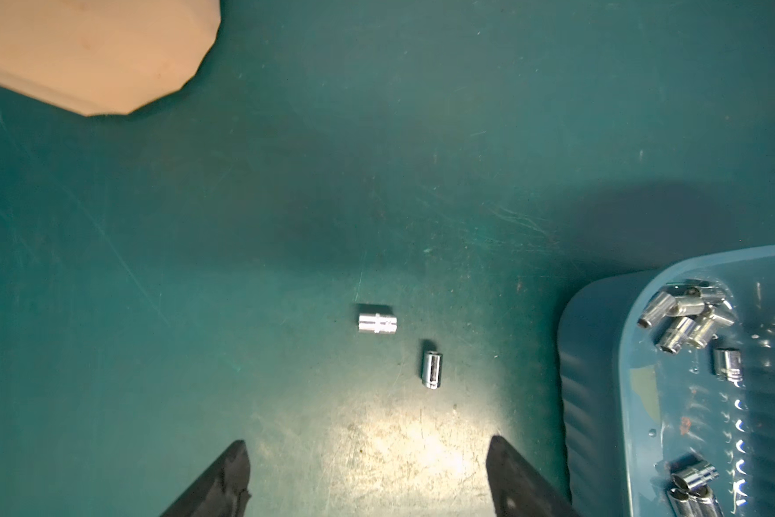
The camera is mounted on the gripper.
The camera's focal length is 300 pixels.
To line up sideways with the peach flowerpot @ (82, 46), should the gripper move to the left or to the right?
Left.
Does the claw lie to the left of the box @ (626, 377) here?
Yes.
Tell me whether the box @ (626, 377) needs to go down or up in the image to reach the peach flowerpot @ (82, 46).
Up.
